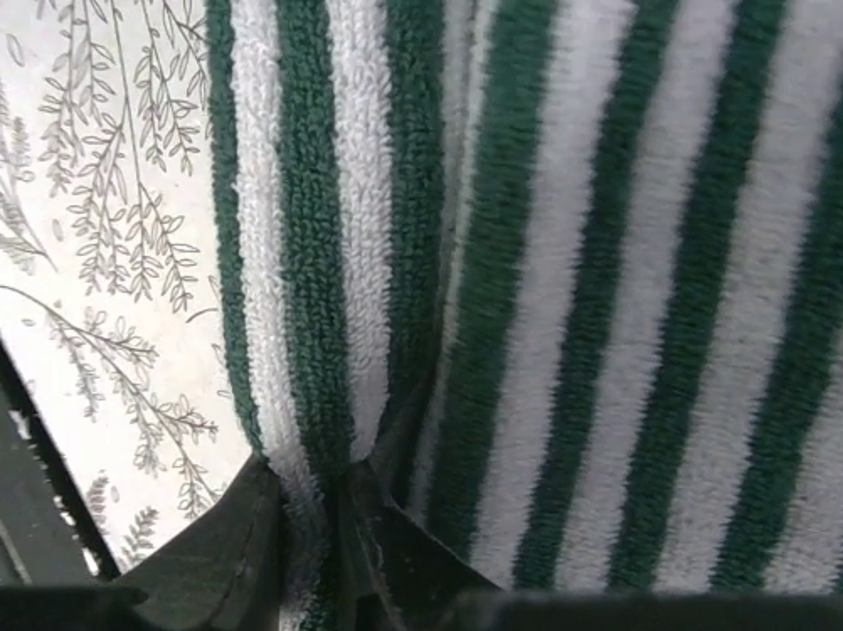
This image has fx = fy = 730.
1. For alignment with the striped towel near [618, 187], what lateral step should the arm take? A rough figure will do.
Right 0.05 m
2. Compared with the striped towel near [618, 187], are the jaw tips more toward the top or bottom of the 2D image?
Bottom
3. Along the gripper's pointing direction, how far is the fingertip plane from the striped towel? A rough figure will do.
0.02 m
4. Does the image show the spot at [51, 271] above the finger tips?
Yes
